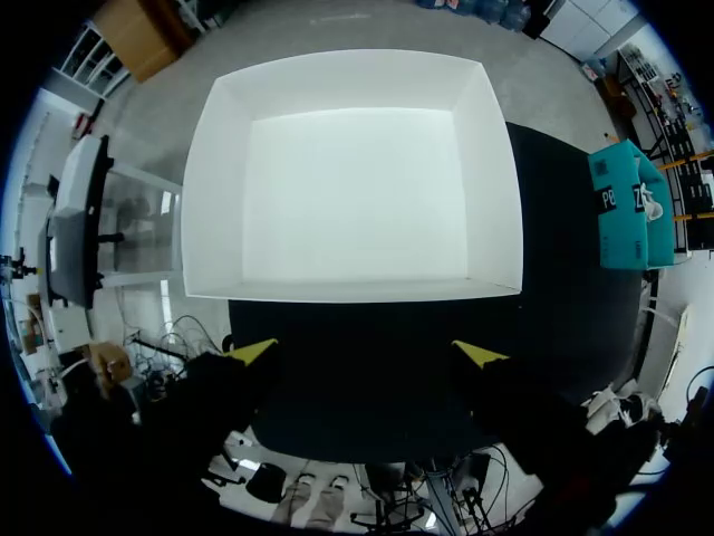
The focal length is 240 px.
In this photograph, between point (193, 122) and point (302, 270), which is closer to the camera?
point (302, 270)

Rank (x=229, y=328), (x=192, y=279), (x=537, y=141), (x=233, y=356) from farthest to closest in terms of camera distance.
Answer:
(x=229, y=328) > (x=537, y=141) > (x=192, y=279) > (x=233, y=356)

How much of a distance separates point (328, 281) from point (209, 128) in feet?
0.95

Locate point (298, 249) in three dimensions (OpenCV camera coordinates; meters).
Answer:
(-0.097, -0.021, 0.351)

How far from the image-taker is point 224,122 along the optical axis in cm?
26.4

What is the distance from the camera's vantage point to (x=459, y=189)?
34.5 cm

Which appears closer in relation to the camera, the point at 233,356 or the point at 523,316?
the point at 233,356

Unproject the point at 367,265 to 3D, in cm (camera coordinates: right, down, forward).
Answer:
(0.9, 0.3, 35.1)

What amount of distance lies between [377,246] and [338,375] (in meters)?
0.22

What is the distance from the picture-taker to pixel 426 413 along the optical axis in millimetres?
359

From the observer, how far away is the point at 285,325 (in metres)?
0.36

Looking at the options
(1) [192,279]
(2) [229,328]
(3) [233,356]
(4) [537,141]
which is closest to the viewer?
(3) [233,356]

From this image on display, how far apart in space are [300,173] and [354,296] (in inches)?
9.09

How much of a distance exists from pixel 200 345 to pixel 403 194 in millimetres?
1516

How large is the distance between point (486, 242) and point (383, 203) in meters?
0.16

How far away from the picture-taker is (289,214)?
0.35 meters

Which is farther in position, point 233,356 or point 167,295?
point 167,295

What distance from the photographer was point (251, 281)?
352 mm

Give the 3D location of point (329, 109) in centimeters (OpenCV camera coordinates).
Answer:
(-5.6, -26.6, 34.4)

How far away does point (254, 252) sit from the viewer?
352 millimetres

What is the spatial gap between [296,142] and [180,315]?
1471mm

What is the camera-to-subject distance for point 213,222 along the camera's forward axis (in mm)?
272

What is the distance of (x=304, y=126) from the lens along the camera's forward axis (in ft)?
1.13
